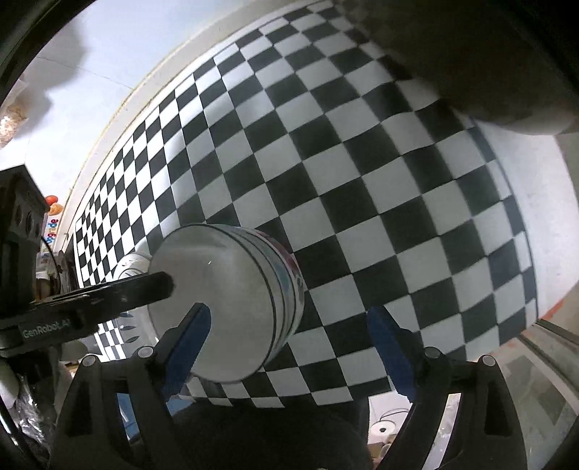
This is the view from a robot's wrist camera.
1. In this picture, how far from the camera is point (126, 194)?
29cm
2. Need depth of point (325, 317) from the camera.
19cm
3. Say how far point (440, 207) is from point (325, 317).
14cm
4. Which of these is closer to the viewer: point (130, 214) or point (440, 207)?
Point (440, 207)
